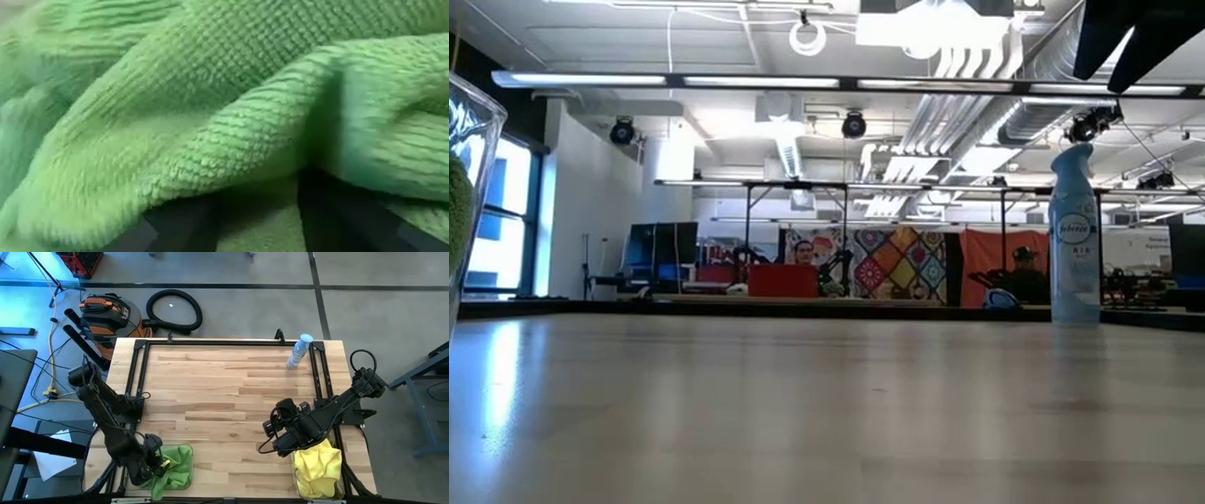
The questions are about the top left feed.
What's the depth to point (166, 239) (cm)? Just the number.
6.7
Which is farther out, point (62, 65) or point (394, 234)?
point (62, 65)
Depth to point (339, 187), please. [cm] Just the number.
9.2
What depth would a depth sensor at the camera report for point (384, 210) (cm)? Just the number.
7.9
Need depth of point (124, 153) from the camera. [cm] Just the number.
8.6
Tell me the distance between point (124, 153) and point (62, 65). [cm] Just the number.
3.1
What's the depth of point (92, 168) in this frame (cm)? Just the number.
8.6
